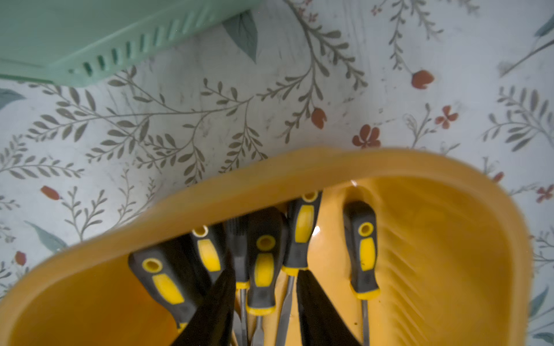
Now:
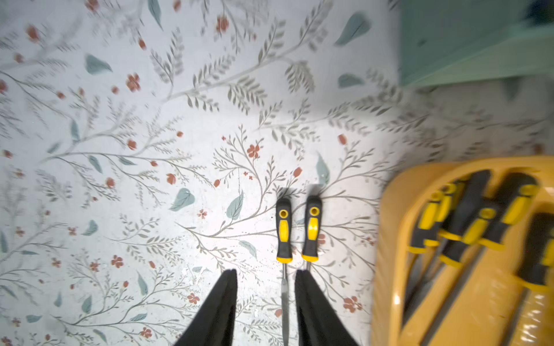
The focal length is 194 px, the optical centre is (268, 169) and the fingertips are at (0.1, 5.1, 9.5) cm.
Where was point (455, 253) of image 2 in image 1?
[259, 300]
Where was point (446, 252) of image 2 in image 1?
[251, 303]
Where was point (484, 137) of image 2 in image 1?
[242, 125]
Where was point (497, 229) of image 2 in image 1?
[293, 251]
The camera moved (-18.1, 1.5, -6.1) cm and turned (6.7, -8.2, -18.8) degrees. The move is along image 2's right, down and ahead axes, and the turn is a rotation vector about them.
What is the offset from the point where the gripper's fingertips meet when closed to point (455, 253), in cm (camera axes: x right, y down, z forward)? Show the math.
Match in image 1: (259, 300)
Lens distortion: small
Without the rotation = (259, 300) rotated by (-6.7, 8.2, 18.8) degrees = (238, 327)
Shift in x = 238 - 455 = -217 px
Pixels from centre = 238 - 268 = -30 px
Depth = (focal length * move right - pixels from centre * move ahead) / shift = (194 * (-18.1) - (-30) * (-6.1)) / (-217) = (-3511.4 - 183) / (-217) = -3694.4 / (-217) = 17.0 cm
Right of the camera ≈ 16.5 cm
Down from the camera ≈ 6.9 cm
Offset = (right, down, depth) - fingertips = (16.5, 6.9, 17.0) - (0.1, 5.1, 9.5) = (16.4, 1.8, 7.5) cm
Between the fingers? no
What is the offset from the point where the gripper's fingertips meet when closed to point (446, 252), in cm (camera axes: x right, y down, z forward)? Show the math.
Match in image 1: (251, 303)
Lens distortion: small
Without the rotation = (251, 303) rotated by (-6.7, 8.2, 18.8) degrees = (229, 327)
Shift in x = 229 - 446 = -217 px
Pixels from centre = 229 - 268 = -39 px
Depth = (focal length * move right - pixels from centre * move ahead) / shift = (194 * (-18.1) - (-39) * (-6.1)) / (-217) = (-3511.4 - 237.9) / (-217) = -3749.3 / (-217) = 17.3 cm
Right of the camera ≈ 16.0 cm
Down from the camera ≈ 6.9 cm
Offset = (right, down, depth) - fingertips = (16.0, 6.9, 17.3) - (0.1, 5.1, 9.5) = (15.9, 1.8, 7.8) cm
Between the fingers? no
